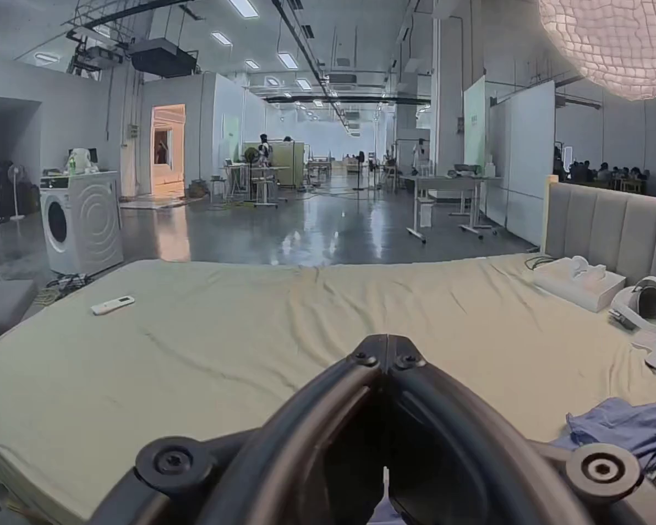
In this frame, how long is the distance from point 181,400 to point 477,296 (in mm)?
865

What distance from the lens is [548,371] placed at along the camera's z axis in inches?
21.14

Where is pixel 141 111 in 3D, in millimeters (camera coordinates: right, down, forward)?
(-4859, -3366, 6391)

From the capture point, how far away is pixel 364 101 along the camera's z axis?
6620 mm

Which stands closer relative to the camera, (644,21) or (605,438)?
(605,438)

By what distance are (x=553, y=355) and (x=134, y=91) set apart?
8601 mm

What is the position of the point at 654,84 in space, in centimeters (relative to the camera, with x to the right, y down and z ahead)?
(128.6, -66.5, 60.5)

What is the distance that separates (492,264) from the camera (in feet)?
3.914

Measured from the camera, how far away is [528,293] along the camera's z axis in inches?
35.06

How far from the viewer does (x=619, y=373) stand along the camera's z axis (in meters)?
0.447

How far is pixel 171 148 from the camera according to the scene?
691.3cm

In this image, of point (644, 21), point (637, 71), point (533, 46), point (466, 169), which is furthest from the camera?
point (533, 46)

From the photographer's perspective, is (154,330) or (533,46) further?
(533,46)

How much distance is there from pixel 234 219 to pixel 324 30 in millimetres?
5607

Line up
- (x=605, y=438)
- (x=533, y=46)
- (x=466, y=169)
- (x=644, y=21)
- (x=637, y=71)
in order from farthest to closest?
1. (x=533, y=46)
2. (x=466, y=169)
3. (x=637, y=71)
4. (x=644, y=21)
5. (x=605, y=438)

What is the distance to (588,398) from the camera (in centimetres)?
42.5

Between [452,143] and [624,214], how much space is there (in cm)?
551.6

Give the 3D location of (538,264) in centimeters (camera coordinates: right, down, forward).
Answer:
(87.7, 4.3, 111.9)

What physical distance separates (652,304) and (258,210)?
17.958 ft

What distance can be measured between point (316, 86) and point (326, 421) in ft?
26.678

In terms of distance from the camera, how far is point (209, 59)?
6.424m

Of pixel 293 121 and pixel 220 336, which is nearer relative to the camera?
pixel 220 336

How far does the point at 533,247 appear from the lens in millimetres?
2830
